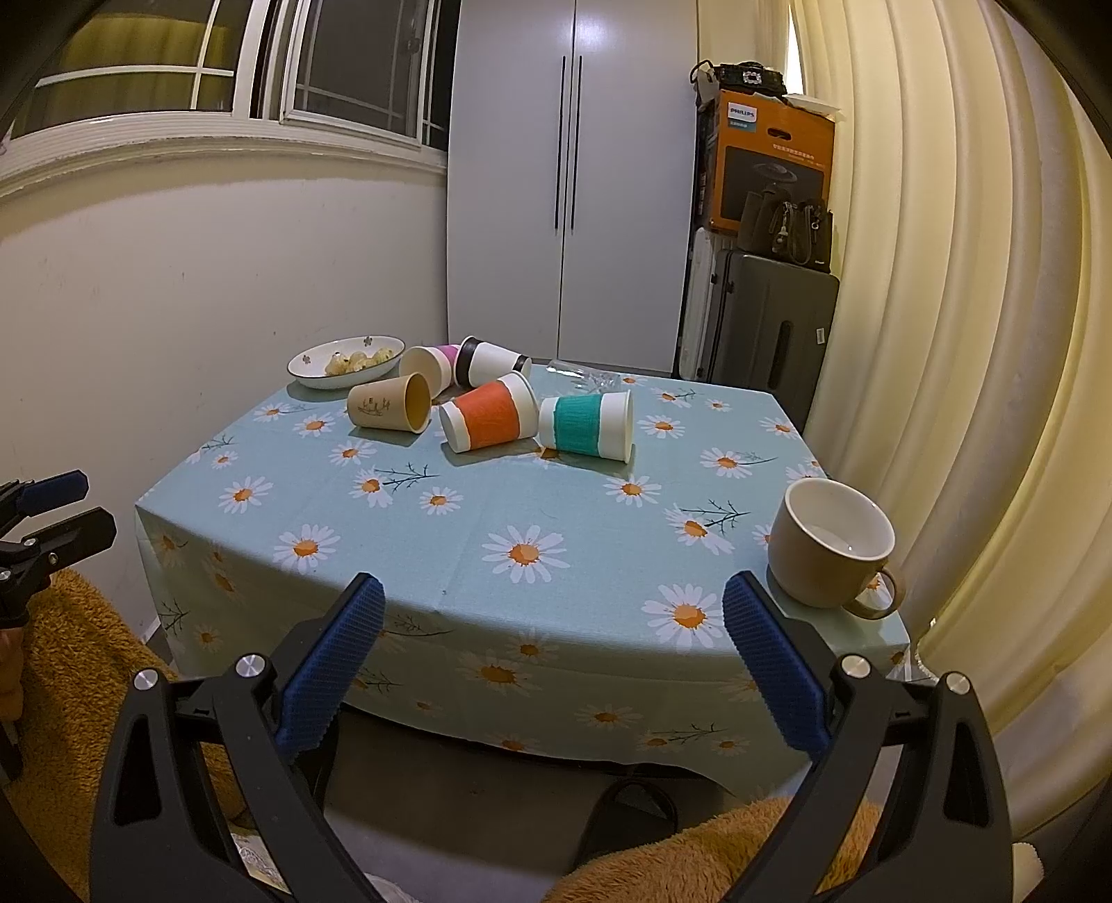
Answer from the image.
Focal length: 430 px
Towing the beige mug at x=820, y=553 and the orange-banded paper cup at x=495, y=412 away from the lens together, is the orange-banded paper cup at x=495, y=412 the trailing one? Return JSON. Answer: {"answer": "no"}
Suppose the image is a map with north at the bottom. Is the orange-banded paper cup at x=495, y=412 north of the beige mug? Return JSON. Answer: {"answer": "no"}
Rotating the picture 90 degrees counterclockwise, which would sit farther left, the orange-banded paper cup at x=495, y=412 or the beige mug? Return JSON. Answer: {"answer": "the orange-banded paper cup"}
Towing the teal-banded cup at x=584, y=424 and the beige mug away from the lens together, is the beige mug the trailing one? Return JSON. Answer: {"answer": "yes"}
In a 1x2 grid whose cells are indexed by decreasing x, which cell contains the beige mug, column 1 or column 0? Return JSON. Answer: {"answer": "column 0"}
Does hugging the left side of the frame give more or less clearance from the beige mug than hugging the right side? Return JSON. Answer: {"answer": "more"}
